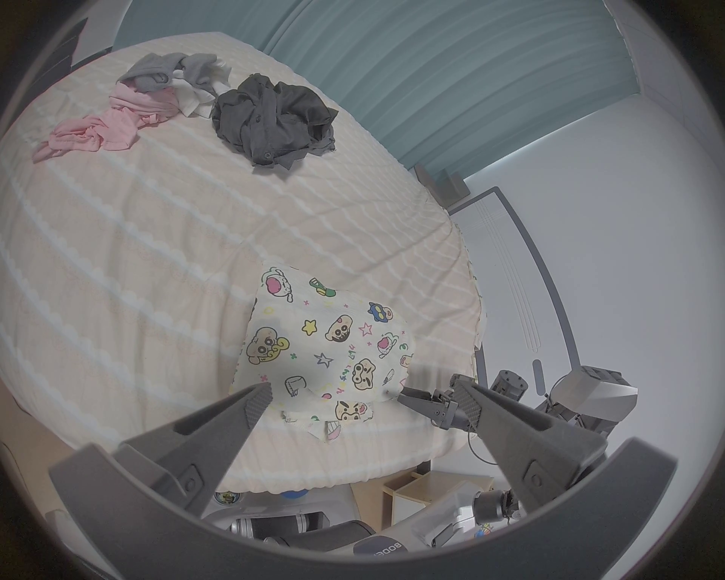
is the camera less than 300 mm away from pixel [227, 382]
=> yep
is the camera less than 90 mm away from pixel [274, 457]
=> nope
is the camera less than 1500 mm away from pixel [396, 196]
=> yep
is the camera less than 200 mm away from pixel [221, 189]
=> nope
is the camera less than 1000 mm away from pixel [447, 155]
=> nope
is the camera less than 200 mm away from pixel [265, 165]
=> nope
